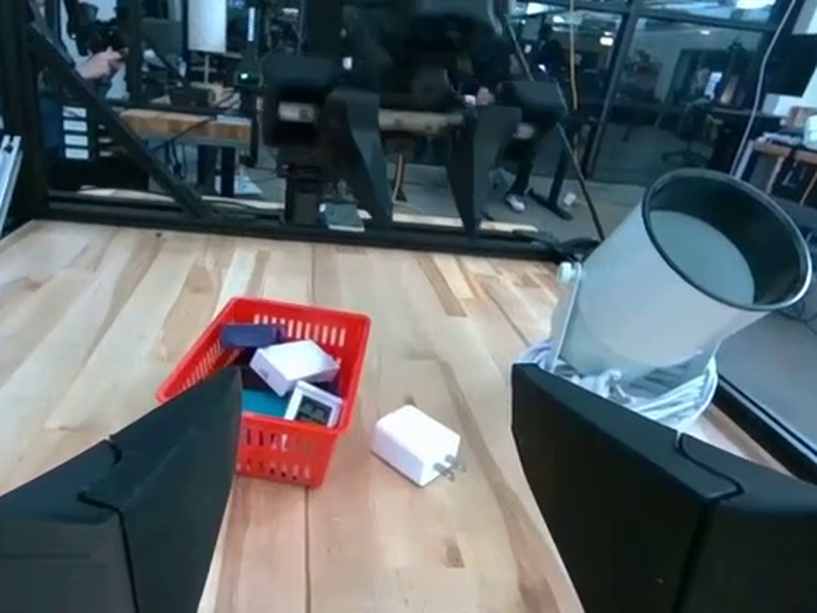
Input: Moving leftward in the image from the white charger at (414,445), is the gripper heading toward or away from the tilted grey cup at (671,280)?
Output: away from
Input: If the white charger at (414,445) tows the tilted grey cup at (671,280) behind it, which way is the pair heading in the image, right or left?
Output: left
